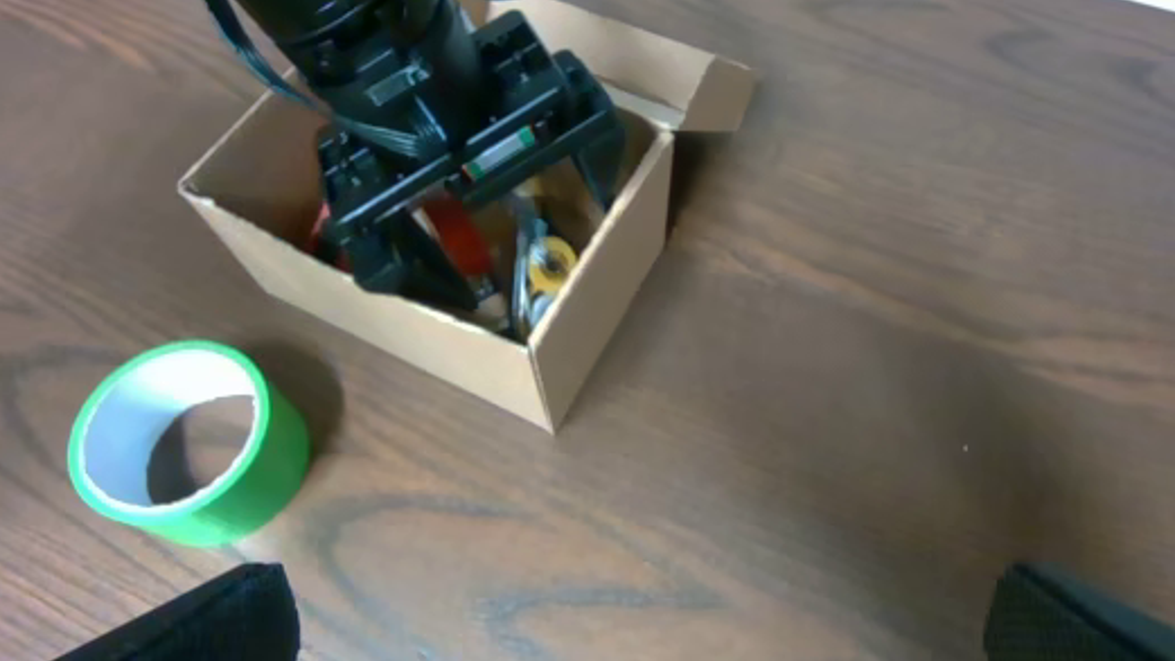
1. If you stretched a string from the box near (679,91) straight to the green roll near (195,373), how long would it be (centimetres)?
About 28.5 cm
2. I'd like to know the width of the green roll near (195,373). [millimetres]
About 100 mm
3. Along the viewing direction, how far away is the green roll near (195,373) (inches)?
About 14.5 in
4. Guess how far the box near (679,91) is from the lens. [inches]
About 14.7 in
